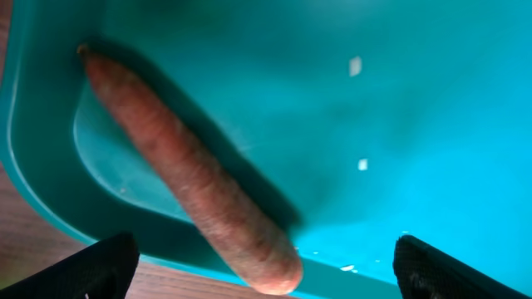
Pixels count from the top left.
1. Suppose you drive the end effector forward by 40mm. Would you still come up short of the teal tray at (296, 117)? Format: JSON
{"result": false}
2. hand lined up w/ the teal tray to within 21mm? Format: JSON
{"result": false}
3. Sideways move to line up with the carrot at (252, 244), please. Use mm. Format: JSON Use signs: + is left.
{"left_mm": 5}
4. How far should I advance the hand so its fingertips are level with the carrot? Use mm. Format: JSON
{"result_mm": 9}
